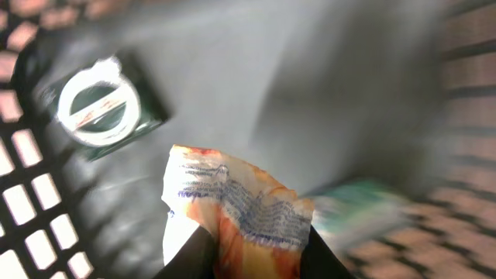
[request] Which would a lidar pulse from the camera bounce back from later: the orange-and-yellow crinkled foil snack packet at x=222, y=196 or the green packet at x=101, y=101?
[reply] The green packet
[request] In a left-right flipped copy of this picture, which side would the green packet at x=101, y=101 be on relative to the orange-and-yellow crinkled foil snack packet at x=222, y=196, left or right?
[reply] Right
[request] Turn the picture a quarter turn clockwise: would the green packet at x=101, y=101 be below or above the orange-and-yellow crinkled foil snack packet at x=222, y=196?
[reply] Above
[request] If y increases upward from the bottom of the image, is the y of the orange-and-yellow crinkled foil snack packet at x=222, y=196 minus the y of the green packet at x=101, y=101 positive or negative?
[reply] Negative
